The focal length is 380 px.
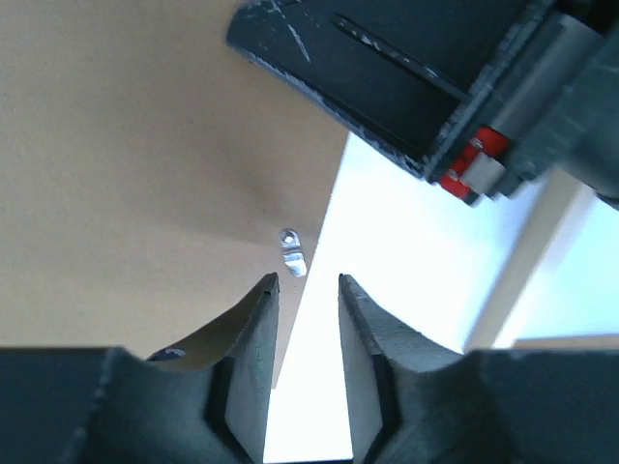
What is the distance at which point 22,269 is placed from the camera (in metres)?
0.181

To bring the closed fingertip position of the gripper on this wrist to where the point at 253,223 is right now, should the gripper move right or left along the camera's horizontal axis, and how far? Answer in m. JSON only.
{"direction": "left", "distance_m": 0.026}

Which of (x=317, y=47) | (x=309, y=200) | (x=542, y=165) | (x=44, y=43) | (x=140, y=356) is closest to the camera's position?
(x=140, y=356)

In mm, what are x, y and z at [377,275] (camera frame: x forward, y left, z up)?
(218, -38, -22)

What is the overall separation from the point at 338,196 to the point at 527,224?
0.379 ft

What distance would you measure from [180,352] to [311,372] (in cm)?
19.0

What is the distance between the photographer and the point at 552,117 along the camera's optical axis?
0.291 feet

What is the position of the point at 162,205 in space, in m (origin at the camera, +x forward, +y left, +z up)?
(0.176, 0.068, 0.014)

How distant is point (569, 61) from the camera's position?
0.086m

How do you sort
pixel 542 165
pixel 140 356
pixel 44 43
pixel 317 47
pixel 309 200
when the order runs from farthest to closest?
1. pixel 309 200
2. pixel 44 43
3. pixel 317 47
4. pixel 542 165
5. pixel 140 356

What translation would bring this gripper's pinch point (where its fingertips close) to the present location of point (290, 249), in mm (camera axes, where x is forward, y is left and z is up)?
(50, 9, 10)

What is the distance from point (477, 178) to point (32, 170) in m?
0.171

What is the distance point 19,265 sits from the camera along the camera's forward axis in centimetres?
18.0

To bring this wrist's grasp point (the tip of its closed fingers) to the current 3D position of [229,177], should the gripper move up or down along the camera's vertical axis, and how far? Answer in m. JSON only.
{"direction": "up", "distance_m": 0.044}

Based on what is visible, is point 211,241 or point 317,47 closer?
point 317,47

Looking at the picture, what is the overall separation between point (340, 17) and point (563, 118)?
66 mm

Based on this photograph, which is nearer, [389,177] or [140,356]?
[140,356]

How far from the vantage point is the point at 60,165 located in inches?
6.28

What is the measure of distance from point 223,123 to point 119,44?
0.152 feet

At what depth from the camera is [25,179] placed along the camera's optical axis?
0.525ft

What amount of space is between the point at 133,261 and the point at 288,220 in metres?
0.080

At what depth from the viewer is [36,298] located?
19.1 cm

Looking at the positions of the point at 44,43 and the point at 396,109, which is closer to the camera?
the point at 396,109

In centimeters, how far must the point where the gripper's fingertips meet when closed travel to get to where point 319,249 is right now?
5.5

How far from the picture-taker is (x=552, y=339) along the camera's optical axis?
271 mm

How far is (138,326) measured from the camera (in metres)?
0.211

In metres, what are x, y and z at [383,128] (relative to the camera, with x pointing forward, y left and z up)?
(0.111, -0.021, 0.032)
